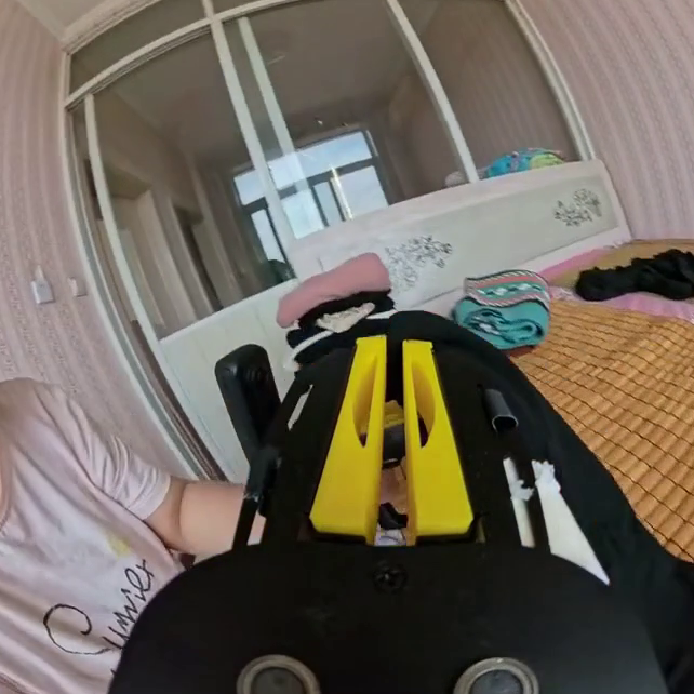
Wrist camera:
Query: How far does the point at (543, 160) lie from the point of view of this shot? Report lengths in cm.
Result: Approximately 126.9 cm
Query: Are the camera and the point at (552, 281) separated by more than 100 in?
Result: No
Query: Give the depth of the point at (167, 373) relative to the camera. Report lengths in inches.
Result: Approximately 57.4 in
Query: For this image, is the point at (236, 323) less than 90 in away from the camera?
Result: Yes
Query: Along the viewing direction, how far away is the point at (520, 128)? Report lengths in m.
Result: Approximately 1.551 m
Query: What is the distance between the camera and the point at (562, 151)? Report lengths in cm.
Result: Approximately 135.4 cm
